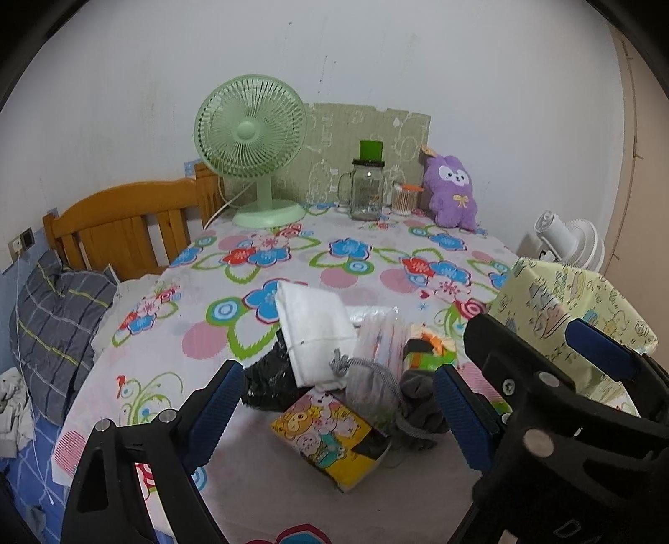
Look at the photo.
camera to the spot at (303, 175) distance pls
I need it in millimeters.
About 637 mm.
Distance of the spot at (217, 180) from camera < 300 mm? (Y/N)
N.
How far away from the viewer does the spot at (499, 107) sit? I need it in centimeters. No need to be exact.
About 51 cm.
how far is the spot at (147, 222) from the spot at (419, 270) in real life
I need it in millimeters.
About 804 mm.
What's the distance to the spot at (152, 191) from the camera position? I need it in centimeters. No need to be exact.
About 57 cm.
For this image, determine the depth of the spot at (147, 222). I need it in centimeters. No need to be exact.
About 64 cm.
